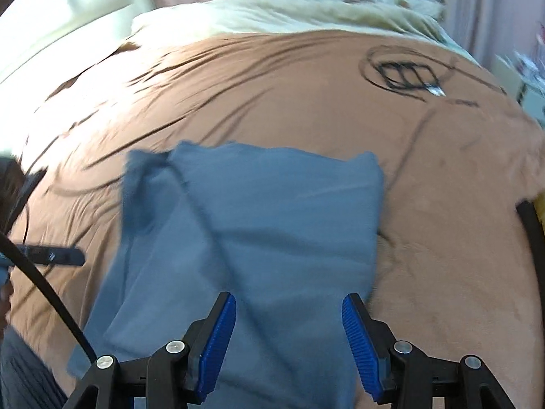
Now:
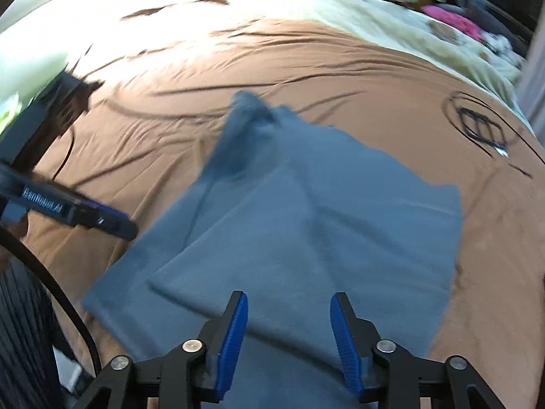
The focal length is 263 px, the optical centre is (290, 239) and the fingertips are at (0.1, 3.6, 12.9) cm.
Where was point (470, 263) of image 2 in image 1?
[408, 229]
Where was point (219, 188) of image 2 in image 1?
[138, 244]
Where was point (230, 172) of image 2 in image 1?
[142, 227]
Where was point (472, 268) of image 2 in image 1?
[412, 234]
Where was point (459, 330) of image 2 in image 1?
[406, 310]
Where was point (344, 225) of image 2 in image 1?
[244, 242]
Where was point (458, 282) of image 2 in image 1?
[394, 256]
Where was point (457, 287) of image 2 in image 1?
[393, 263]
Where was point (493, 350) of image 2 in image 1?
[461, 318]
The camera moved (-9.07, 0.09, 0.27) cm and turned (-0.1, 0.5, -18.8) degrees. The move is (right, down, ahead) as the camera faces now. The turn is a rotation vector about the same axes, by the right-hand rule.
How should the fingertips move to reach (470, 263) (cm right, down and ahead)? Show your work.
In image 1: (408, 229)
Lens distortion: too large to triangulate
Estimated depth ≈ 25.6 cm
Right of the camera ≈ 21.1 cm
Down from the camera ≈ 2.8 cm
From the fingertips = (right, down, depth) - fingertips = (21.1, 2.8, 25.6) - (0.1, 3.6, 12.9) = (21.0, -0.8, 12.7) cm
Would the fingertips close on that exact spot? no
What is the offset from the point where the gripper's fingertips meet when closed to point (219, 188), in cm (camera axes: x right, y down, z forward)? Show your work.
In image 1: (138, 244)
Lens distortion: too large to triangulate
Estimated depth ≈ 25.6 cm
Right of the camera ≈ -7.2 cm
Down from the camera ≈ -5.2 cm
From the fingertips = (right, down, depth) - fingertips = (-7.2, -5.2, 25.6) - (0.1, 3.6, 12.9) = (-7.3, -8.8, 12.7) cm
Would the fingertips close on that exact spot? no
